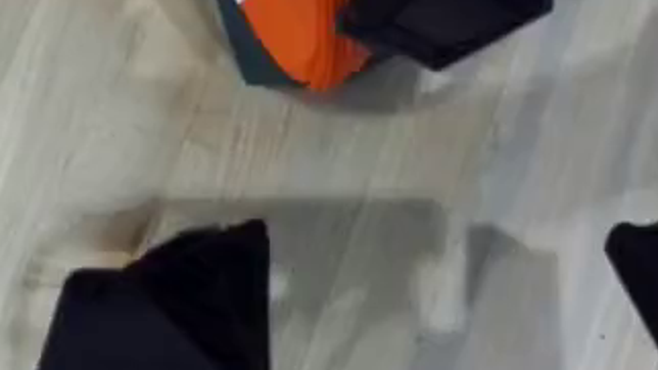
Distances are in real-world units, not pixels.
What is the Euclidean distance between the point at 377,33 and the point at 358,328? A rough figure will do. 15 centimeters
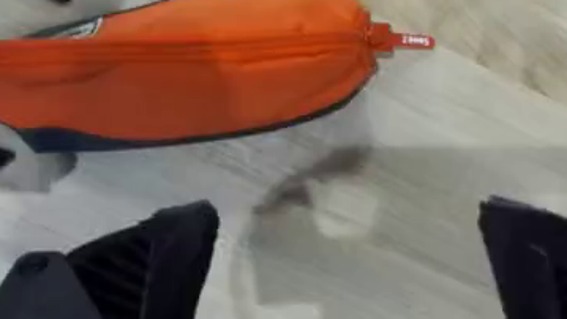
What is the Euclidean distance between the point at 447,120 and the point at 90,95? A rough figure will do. 22 centimeters
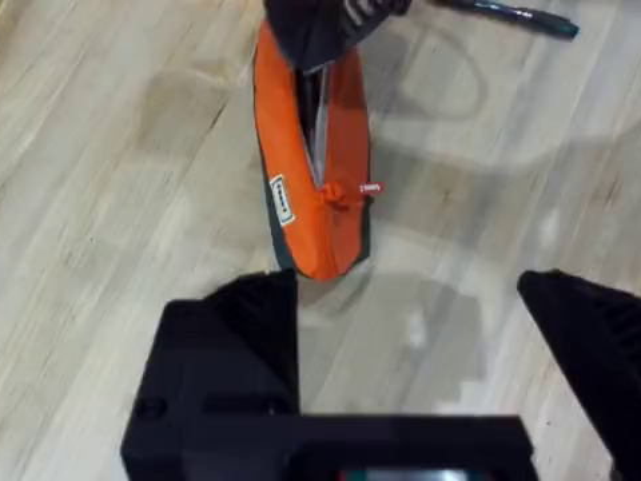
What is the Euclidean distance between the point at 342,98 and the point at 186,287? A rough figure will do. 20 centimeters
